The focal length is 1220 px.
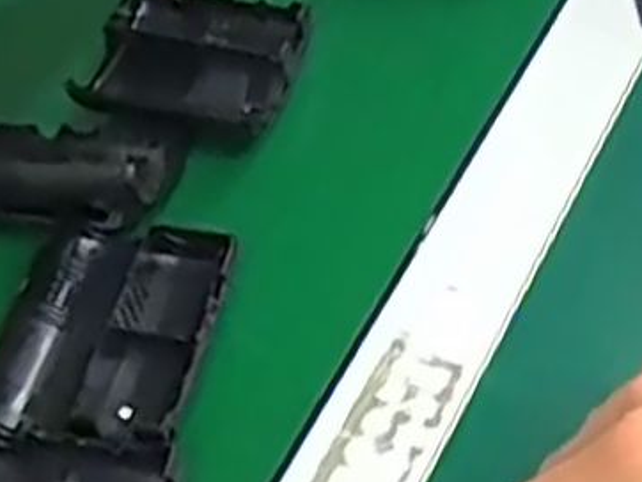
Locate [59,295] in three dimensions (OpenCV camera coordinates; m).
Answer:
(-0.093, 0.019, 0.438)

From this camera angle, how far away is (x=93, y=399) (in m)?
0.40

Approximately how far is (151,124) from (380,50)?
12.9 cm

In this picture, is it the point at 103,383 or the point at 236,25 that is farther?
the point at 236,25

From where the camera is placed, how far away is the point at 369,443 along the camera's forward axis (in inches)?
15.53

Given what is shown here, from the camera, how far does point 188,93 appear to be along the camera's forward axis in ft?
1.58

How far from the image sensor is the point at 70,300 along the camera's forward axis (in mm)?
431

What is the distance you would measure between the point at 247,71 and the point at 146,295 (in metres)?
0.10

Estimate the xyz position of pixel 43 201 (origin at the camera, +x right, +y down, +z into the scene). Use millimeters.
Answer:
(-97, -14, 430)

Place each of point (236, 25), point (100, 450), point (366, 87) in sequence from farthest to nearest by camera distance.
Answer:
point (366, 87) → point (236, 25) → point (100, 450)

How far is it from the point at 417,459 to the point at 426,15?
23.6cm

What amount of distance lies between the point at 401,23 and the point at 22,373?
0.24 meters

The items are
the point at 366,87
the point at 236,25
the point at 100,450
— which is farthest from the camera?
the point at 366,87

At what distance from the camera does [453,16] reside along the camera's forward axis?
55.6 cm

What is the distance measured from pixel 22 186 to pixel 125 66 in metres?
0.09

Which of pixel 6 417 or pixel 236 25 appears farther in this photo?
pixel 236 25

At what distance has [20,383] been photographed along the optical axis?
41.0cm

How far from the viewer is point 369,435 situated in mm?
396

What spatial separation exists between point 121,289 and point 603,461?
0.589 ft

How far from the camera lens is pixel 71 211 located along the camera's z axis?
43.1 cm

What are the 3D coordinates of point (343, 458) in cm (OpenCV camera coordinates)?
(0.7, 6.9, 39.4)

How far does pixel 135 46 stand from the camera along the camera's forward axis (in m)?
0.49
